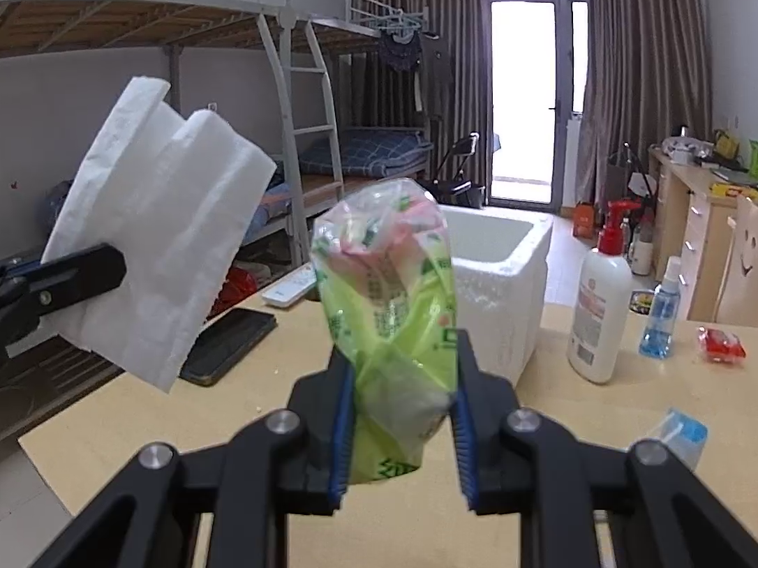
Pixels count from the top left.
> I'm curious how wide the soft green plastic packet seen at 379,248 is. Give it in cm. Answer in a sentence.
The soft green plastic packet seen at 379,248 is roughly 3.1 centimeters across.
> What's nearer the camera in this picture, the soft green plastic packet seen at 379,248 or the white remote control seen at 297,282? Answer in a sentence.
Looking at the soft green plastic packet seen at 379,248 and the white remote control seen at 297,282, what sits nearer the lens is the soft green plastic packet.
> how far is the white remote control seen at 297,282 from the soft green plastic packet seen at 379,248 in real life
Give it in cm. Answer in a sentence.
In the real scene, the soft green plastic packet seen at 379,248 and the white remote control seen at 297,282 are separated by 56.0 centimeters, point to point.
